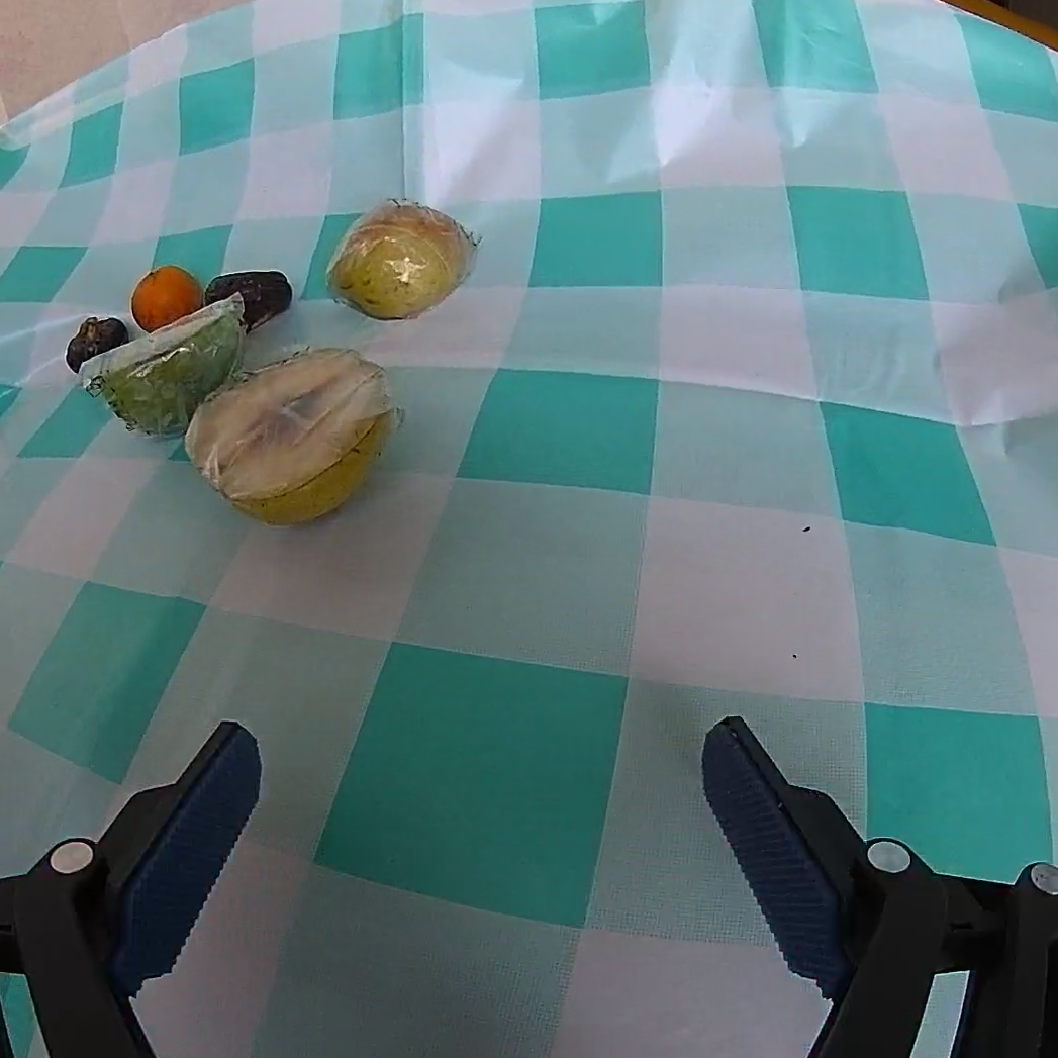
How wide does the wrapped yellow half fruit at 292,445 measure?
a) 12 millimeters
b) 33 millimeters
c) 20 millimeters
d) 55 millimeters
=> d
Give me the depth of the wrapped yellow-green fruit at 399,259.
a) 1071 millimeters
b) 504 millimeters
c) 237 millimeters
d) 2276 millimeters
=> c
Who's closer to the camera, the wrapped yellow half fruit at 292,445 or the dark round fruit at 95,339?
a) the wrapped yellow half fruit
b) the dark round fruit
=> a
How much distance lies between the wrapped yellow half fruit at 292,445 and the dark round fruit at 95,339, point to point?
a) 347 millimeters
b) 201 millimeters
c) 599 millimeters
=> b
